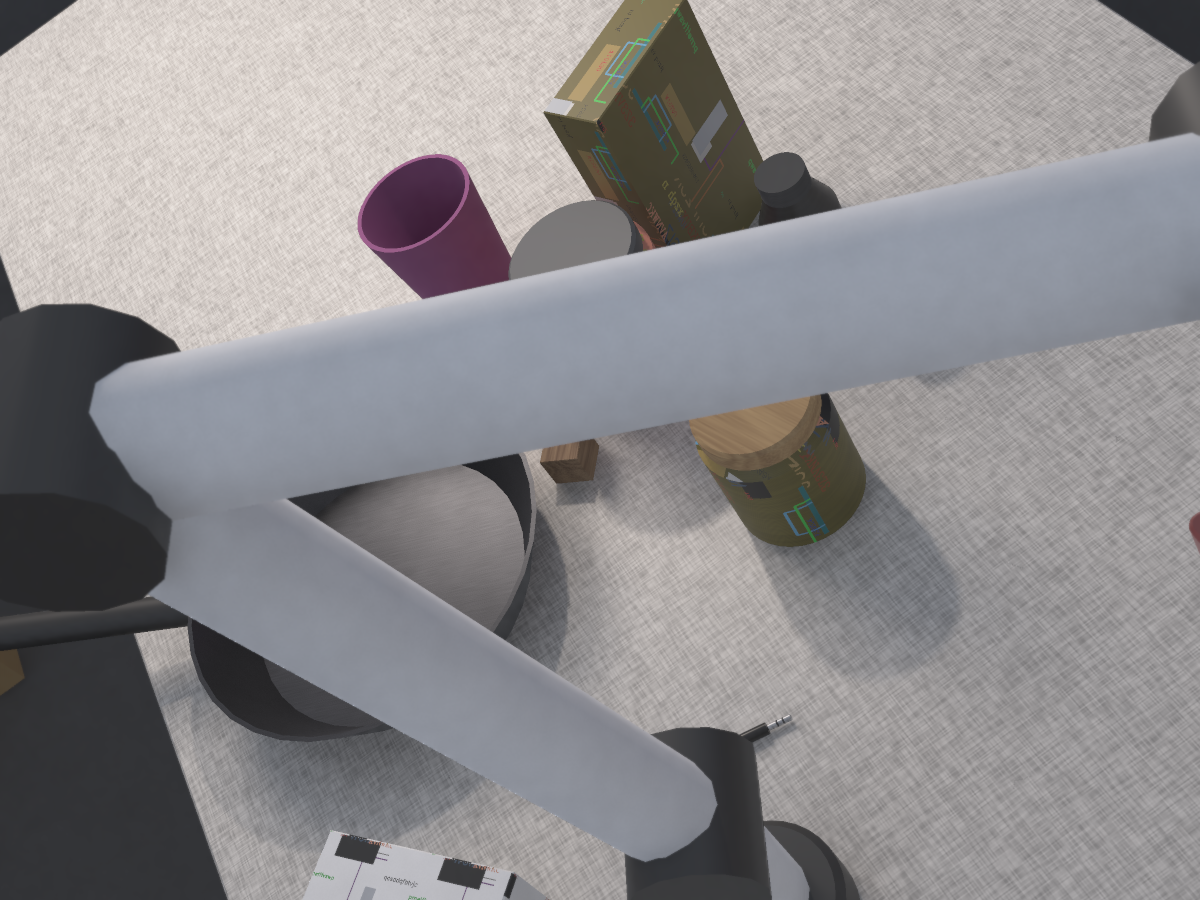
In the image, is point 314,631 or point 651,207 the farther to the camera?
point 651,207

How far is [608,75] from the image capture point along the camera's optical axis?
0.922m

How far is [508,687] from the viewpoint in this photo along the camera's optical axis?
1.856 feet

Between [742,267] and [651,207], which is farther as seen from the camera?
[651,207]

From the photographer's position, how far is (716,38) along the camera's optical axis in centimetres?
116.5

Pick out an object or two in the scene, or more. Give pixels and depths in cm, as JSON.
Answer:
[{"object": "block", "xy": [571, 461], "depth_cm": 97.0}, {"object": "cup", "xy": [422, 213], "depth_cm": 106.9}]

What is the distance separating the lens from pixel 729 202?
1.023m

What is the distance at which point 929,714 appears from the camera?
814mm

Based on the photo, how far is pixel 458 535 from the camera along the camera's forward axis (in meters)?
1.000

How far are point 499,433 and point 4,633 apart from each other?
0.711 metres

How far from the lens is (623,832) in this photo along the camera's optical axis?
2.074 ft

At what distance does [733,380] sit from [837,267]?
0.038m

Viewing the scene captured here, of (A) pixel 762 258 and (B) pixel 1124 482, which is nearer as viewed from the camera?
(A) pixel 762 258

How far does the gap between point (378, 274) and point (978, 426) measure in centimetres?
47.9

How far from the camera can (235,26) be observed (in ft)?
4.715

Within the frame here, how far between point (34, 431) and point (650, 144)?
22.70 inches

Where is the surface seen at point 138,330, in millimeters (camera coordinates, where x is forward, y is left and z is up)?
(457, 132, 34)

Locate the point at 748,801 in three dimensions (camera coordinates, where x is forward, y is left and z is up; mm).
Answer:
(675, -63, -148)
